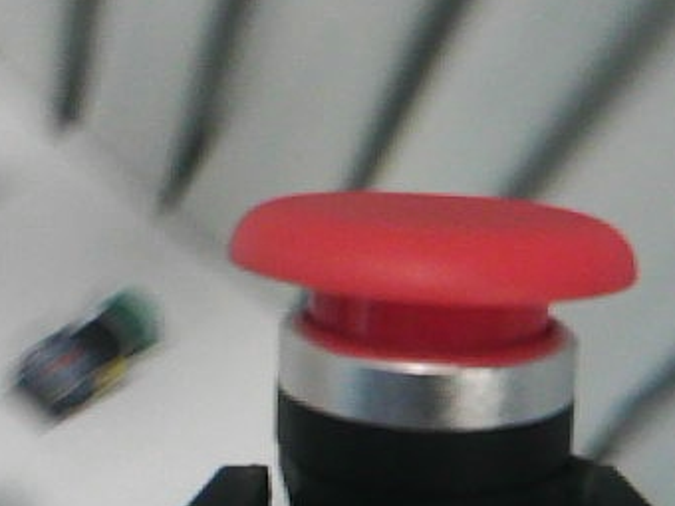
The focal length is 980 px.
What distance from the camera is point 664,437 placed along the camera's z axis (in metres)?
0.524

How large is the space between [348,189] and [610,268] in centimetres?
48.8

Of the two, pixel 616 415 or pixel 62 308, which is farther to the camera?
pixel 62 308

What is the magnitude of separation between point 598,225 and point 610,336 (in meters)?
0.424

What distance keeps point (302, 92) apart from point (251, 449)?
0.688ft

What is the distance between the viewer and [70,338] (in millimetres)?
549

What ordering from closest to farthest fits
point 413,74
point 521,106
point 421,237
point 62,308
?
point 421,237 → point 521,106 → point 413,74 → point 62,308

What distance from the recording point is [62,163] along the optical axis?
0.688m

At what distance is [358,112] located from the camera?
54.6cm

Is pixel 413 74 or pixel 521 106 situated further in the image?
pixel 413 74

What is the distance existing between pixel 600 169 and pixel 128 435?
295 mm

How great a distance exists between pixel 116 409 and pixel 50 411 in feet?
0.125

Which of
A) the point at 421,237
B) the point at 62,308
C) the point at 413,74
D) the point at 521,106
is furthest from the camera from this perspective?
the point at 62,308

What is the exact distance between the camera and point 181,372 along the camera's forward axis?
0.600 metres

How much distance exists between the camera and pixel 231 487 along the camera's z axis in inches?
4.14

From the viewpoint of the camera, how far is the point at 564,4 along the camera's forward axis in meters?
0.445

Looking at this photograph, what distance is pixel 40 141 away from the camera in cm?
69.3

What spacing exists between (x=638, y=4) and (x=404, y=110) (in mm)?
147

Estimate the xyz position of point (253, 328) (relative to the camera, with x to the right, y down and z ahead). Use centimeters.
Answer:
(-5.5, 5.0, 64.5)

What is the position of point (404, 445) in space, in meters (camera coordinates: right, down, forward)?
(0.006, 0.018, 0.092)

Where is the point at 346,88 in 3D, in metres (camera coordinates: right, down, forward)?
(0.005, -0.090, 0.543)

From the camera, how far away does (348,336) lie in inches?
3.86

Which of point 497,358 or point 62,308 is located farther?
point 62,308
